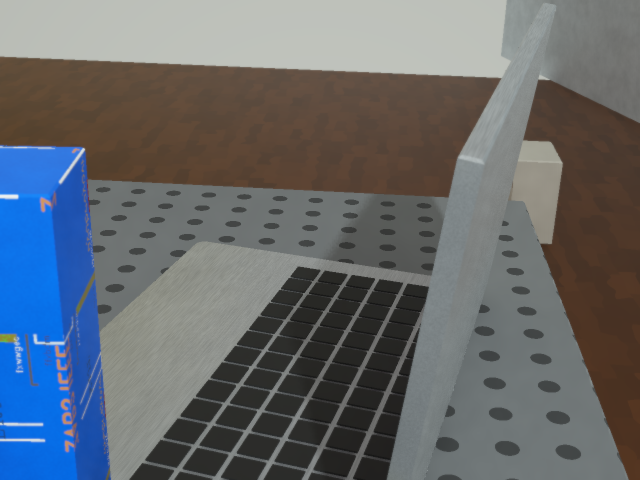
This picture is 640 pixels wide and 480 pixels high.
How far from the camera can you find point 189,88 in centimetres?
440.0

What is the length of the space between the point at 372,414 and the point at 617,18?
406.2 cm

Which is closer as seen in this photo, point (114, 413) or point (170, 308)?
point (114, 413)

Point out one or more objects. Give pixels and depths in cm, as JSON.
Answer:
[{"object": "laptop", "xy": [313, 338], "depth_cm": 53.4}]

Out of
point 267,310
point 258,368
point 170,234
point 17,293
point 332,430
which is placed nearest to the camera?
point 17,293

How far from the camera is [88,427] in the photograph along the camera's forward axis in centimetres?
31.1

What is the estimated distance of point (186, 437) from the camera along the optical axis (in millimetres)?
443

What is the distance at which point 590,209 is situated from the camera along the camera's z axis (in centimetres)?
306.3

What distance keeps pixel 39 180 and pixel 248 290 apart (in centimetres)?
32.9

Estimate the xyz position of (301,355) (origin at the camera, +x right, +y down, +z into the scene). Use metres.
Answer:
(-0.010, 0.065, 0.517)

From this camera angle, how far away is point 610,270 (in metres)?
2.623

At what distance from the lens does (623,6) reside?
4098mm

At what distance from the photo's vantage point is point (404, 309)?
57.3 centimetres

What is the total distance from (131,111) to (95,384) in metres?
3.808

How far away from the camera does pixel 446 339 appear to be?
0.305m

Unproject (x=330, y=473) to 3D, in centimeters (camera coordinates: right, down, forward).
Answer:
(0.5, 10.7, 42.2)

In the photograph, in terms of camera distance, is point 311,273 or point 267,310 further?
point 311,273

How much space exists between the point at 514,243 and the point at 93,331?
1.475 feet
